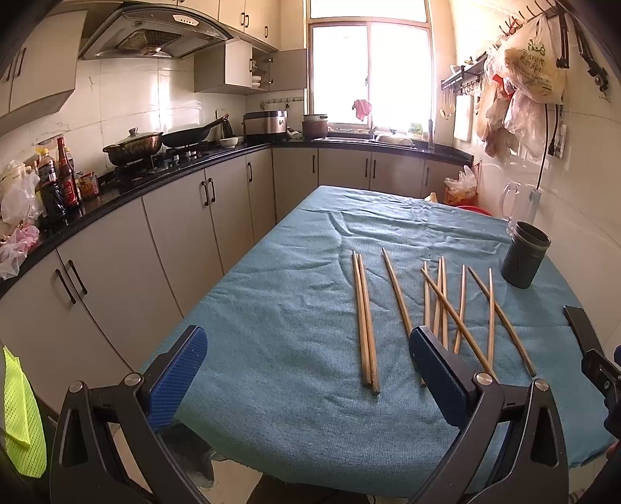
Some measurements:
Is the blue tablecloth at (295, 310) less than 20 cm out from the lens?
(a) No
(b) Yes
a

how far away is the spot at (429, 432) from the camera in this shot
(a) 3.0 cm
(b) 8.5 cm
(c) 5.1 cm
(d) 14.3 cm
d

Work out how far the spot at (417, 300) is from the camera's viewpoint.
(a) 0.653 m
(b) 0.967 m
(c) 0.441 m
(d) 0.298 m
d

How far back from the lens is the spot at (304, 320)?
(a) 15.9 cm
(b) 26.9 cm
b

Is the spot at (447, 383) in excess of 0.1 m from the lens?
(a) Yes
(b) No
b

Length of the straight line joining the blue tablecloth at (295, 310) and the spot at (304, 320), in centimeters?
1.7 cm

